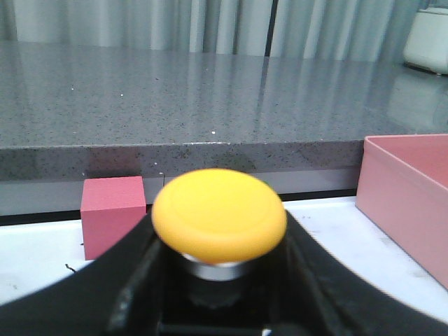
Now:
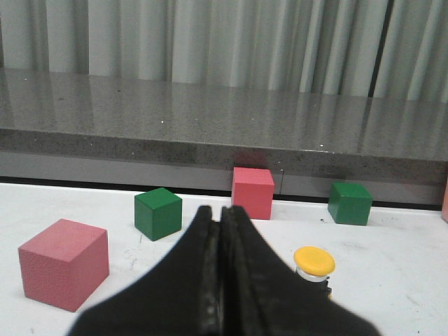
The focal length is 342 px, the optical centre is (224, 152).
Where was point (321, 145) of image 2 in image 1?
[213, 131]
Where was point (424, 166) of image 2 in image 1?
[336, 149]
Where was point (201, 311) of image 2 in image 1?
on the gripper
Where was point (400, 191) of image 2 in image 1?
[310, 180]
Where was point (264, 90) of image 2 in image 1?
[145, 50]
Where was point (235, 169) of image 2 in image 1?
[87, 182]
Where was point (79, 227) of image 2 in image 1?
out of view
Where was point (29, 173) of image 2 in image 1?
out of view
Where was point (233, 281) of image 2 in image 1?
on the gripper
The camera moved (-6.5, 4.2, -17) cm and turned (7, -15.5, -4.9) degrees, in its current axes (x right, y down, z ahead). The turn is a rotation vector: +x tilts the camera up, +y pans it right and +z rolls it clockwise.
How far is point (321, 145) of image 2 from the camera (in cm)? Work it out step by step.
In image 1: (213, 131)
Lens distortion: small
With the camera's turn undone = (213, 131) rotated by (-7, 15.5, 4.9) degrees = (307, 176)
Parallax in y = 176 - 145 = 31 px
Pixels from centre = 176 - 152 = 24 px
Depth = (focal length × move down - pixels from centre × move ahead) / parallax = (342 × 4.2 - 24 × (-17)) / 31 = (1436.4 - (-408)) / 31 = 1844.4 / 31 = 59.5 cm
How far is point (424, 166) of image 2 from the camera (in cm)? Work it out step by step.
In image 1: (336, 149)
Lens distortion: small
With the camera's turn undone = (336, 149) rotated by (-7, 15.5, 4.9) degrees = (451, 209)
Parallax in y = 209 - 166 = 43 px
Pixels from centre = 209 - 152 = 57 px
Depth = (focal length × move down - pixels from centre × move ahead) / parallax = (342 × 4.2 - 57 × (-17)) / 43 = (1436.4 - (-969)) / 43 = 2405.4 / 43 = 55.9 cm
